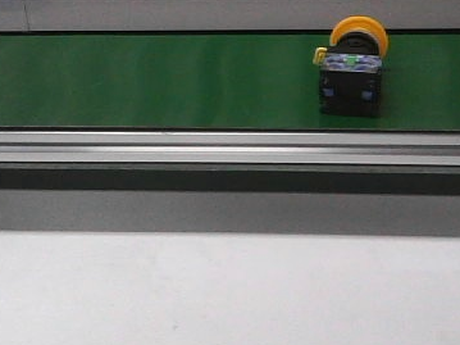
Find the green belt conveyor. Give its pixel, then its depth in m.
(212, 99), 0.391 m
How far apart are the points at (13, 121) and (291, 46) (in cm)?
20.2
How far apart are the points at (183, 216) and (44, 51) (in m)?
0.173
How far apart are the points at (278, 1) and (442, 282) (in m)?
0.412
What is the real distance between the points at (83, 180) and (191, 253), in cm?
11.4
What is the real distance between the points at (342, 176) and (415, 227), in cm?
6.7
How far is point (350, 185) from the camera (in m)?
0.424
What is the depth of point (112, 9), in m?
0.694
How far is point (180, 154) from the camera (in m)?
0.368
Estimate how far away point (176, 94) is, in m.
0.400
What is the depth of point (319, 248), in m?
0.366
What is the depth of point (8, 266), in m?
0.355
